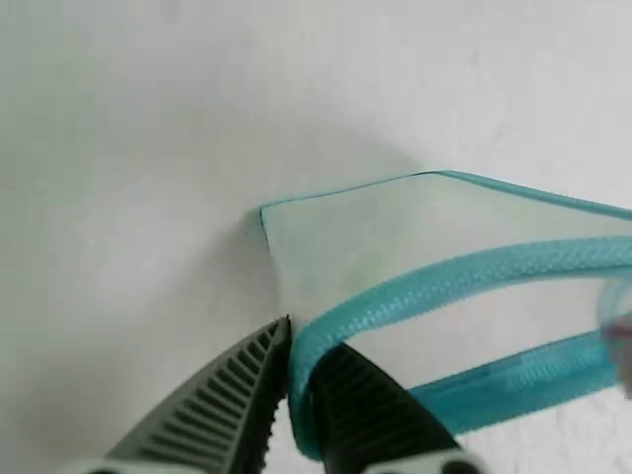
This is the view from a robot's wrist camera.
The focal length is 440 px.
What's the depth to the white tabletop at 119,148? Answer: 0.291 m
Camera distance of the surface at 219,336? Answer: 0.284 m
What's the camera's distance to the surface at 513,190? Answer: 0.287 m
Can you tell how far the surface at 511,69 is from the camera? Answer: 0.305 m
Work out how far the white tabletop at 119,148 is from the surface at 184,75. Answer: 0.064 m
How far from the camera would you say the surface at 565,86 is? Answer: 0.306 m
